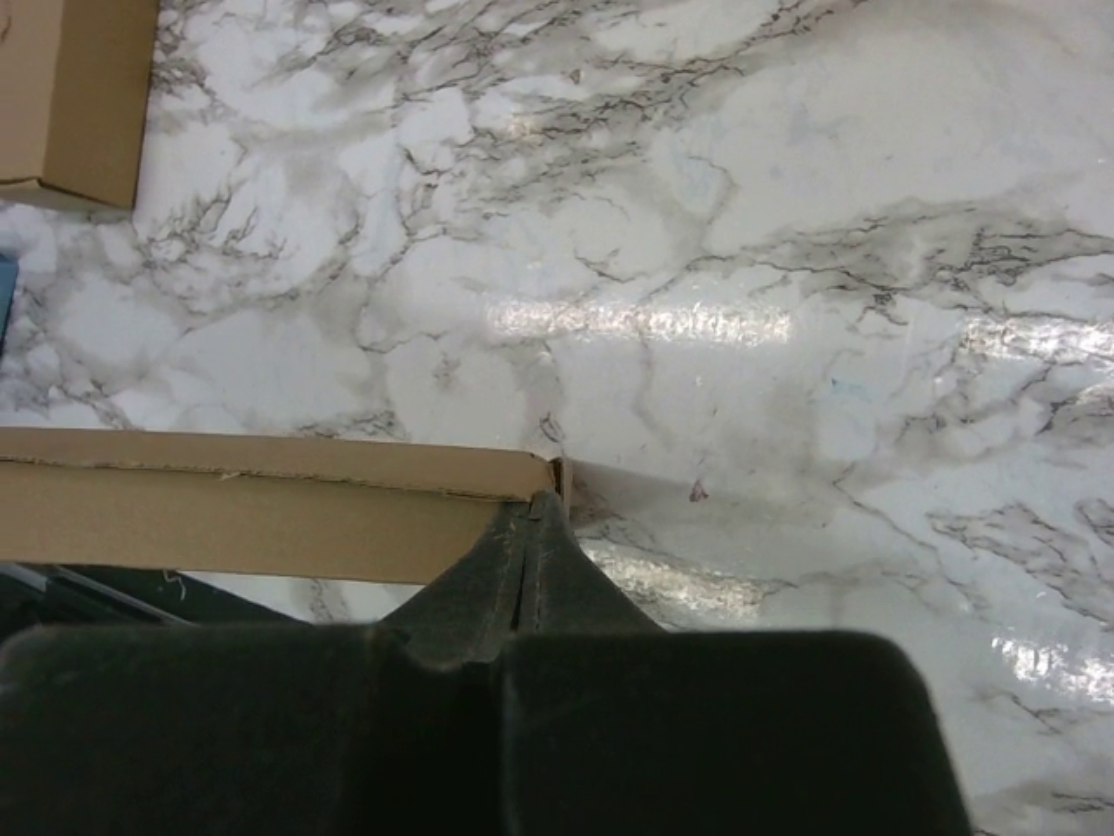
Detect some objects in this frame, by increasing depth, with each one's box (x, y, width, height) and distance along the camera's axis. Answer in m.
- brown cardboard box: [0, 428, 569, 155]; 0.161 m
- brown cardboard box: [0, 0, 158, 209]; 0.389 m

